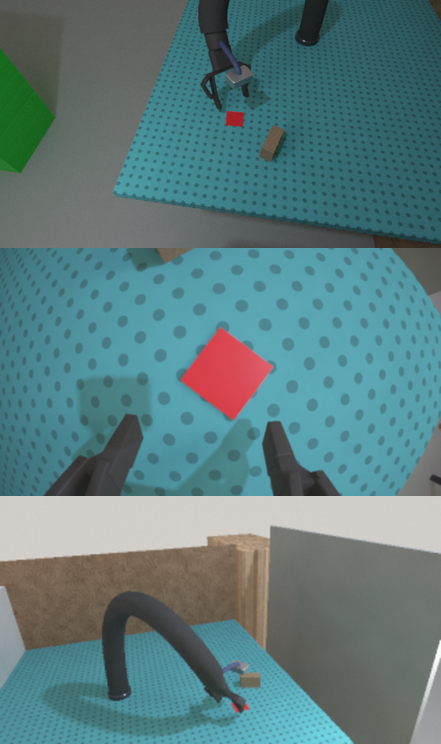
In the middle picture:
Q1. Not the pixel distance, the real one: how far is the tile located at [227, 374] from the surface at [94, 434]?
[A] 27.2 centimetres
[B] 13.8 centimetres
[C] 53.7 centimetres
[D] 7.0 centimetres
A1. B

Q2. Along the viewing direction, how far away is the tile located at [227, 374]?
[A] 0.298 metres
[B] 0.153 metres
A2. B

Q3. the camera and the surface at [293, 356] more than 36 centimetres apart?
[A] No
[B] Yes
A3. A

